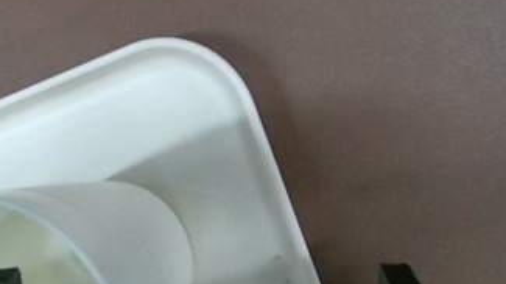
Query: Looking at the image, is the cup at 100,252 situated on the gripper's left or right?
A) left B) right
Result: A)
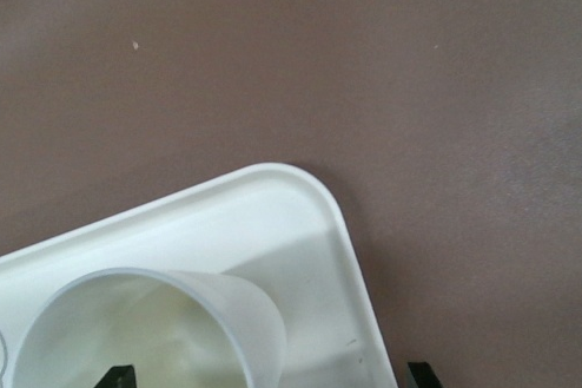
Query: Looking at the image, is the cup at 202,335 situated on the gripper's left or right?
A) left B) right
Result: A)
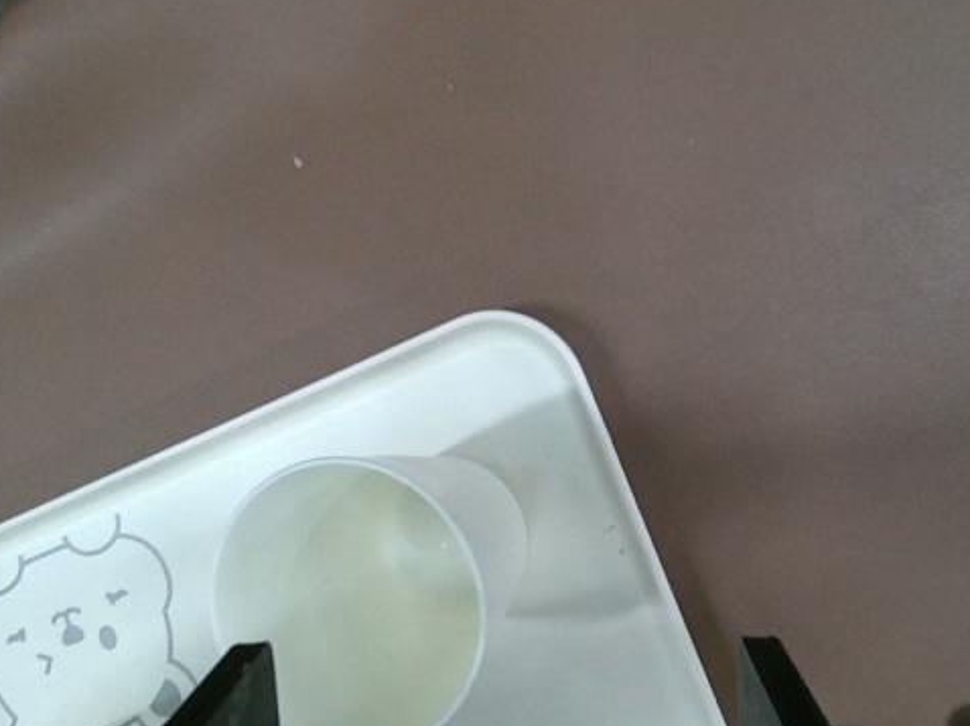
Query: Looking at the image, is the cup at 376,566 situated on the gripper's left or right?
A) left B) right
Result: A)
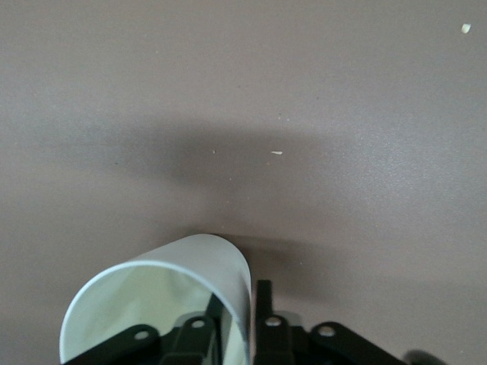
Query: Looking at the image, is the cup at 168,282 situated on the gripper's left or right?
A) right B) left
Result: B)
